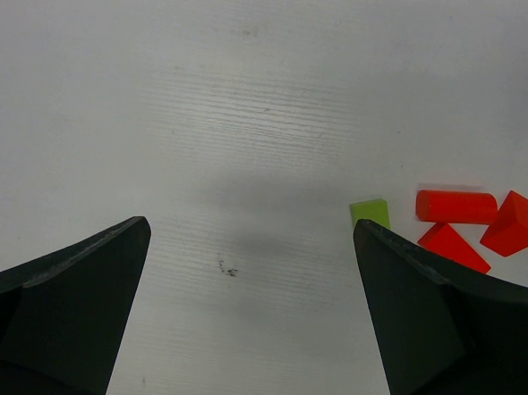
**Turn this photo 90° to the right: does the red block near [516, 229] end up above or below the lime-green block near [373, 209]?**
Below.

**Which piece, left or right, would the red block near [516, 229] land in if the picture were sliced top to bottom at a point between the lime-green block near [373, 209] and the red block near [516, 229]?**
Right.

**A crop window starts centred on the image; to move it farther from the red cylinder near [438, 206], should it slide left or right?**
Left.

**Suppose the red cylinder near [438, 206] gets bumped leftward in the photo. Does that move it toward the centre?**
Yes.

